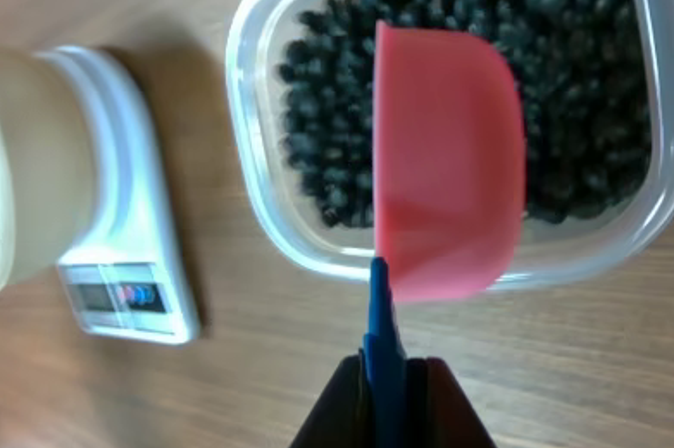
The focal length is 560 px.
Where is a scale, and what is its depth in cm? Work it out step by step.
Position in the image: (121, 273)
Opposite edges: (70, 47), (138, 339)
Span in the image = sqrt((138 - 70)**2 + (339 - 47)**2) = 300 px
Actual span ~ 21.6 cm
Distance from the camera = focal length * actual span / span in the image = 560 * 21.6 / 300 = 40.3 cm
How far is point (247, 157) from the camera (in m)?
0.224
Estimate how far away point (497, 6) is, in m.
0.183
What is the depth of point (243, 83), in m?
0.221
